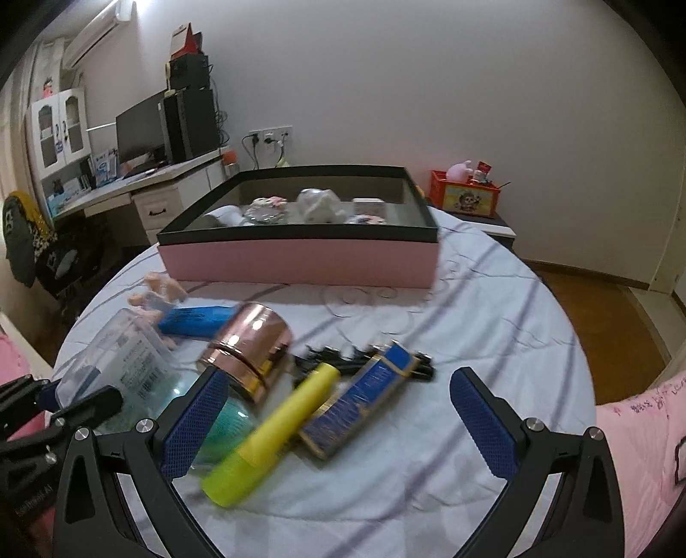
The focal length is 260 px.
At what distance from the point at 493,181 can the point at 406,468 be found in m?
1.523

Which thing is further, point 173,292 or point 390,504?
point 173,292

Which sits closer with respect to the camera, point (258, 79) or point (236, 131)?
point (258, 79)

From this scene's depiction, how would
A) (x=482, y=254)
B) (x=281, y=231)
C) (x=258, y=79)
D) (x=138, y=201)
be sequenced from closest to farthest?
(x=281, y=231)
(x=482, y=254)
(x=138, y=201)
(x=258, y=79)

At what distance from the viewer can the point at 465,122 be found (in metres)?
1.014

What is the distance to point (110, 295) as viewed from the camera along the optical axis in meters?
0.234

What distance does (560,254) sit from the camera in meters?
1.347

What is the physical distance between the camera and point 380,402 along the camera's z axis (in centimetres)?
13.4

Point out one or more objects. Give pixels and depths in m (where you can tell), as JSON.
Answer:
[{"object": "monitor", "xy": [142, 128], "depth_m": 1.000}, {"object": "blue tube", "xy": [197, 320], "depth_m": 0.189}, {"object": "blue-and-gold box", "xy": [365, 399], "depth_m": 0.133}, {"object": "yellow tube", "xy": [274, 429], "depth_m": 0.117}, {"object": "pink quilt", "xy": [643, 429]}]

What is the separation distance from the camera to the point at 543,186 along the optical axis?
111.5 centimetres

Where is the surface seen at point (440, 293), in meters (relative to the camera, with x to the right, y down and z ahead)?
(0.091, -0.001, 0.221)

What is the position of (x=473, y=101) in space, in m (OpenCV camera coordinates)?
(0.679, -0.963, 0.932)

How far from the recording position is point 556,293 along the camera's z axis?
1.257 meters

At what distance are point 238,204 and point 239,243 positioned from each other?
0.225m

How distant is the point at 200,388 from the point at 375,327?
13.6 centimetres

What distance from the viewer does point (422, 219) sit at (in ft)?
0.821

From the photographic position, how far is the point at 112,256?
1.703 metres

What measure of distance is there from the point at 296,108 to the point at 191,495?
1449mm
